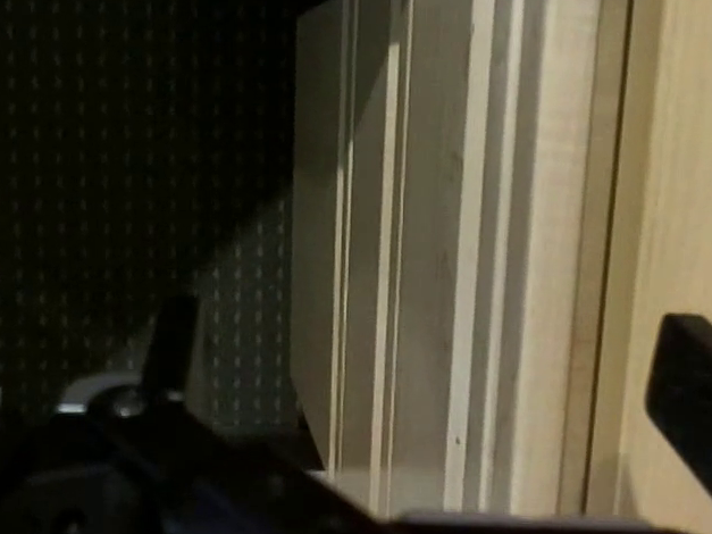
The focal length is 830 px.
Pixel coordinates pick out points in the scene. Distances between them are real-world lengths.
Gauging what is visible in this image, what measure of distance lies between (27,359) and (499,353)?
79.2 cm

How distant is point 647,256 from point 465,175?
11.0cm

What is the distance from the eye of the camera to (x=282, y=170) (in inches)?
38.67

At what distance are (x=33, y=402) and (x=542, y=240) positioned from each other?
84.9cm

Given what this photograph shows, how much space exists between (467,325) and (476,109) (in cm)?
9.2

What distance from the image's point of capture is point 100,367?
994 mm

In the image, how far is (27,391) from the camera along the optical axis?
3.226 feet

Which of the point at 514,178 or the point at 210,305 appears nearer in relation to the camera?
the point at 514,178

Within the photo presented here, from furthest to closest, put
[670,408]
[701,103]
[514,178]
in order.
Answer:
[514,178] → [701,103] → [670,408]

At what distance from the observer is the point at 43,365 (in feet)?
3.215

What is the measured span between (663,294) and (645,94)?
60 millimetres

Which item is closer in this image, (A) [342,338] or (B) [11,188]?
(A) [342,338]

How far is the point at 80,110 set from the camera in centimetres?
92.6

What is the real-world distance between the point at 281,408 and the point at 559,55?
2.713 feet

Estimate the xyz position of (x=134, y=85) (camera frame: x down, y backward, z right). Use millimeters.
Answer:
(-208, -931, -254)

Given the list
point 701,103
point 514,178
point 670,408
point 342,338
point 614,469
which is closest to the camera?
point 670,408

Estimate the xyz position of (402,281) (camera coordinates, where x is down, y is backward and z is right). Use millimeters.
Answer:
(8, -466, 25)

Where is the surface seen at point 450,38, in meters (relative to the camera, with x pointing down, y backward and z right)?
(-0.101, -0.369, 0.041)

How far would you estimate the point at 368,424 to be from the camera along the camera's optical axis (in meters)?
0.556

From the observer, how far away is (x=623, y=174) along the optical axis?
26.7 centimetres

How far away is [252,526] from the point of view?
3.37 inches

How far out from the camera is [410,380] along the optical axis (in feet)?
1.486
